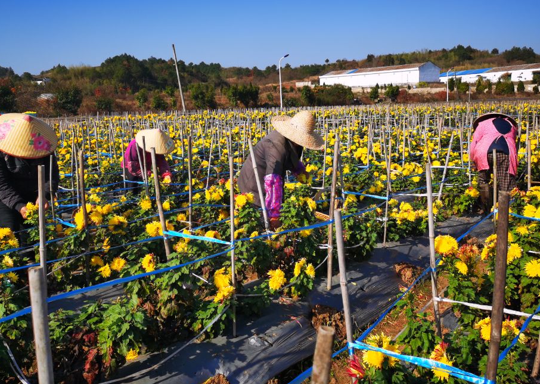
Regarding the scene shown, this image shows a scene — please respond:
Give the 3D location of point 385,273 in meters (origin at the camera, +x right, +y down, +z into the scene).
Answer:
(1.30, 0.92, 4.62)

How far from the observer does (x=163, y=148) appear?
6.00 metres

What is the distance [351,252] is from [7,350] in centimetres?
350

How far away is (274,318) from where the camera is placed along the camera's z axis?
350 centimetres

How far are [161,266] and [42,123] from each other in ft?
7.71

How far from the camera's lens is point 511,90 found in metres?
46.1

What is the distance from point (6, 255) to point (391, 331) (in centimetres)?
346

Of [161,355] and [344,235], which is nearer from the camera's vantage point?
[161,355]

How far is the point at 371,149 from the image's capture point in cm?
865

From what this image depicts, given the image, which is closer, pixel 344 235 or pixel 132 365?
pixel 132 365

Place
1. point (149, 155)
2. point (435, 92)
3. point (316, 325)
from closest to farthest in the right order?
point (316, 325) < point (149, 155) < point (435, 92)

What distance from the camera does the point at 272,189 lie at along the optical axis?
4.45 meters

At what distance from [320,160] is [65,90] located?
27925mm

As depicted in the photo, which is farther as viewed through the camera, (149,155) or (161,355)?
(149,155)

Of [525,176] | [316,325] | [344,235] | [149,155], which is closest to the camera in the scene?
[316,325]

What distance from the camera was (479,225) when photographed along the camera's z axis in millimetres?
6113

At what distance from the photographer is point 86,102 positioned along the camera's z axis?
3578cm

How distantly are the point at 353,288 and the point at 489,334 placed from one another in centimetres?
180

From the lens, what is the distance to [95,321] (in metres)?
2.85

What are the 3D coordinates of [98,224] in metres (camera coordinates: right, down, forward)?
(-1.71, 0.32, 4.03)

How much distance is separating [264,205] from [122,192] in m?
4.55

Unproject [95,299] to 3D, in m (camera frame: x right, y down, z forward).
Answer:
(-1.69, 1.04, 3.95)

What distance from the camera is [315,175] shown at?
7916mm
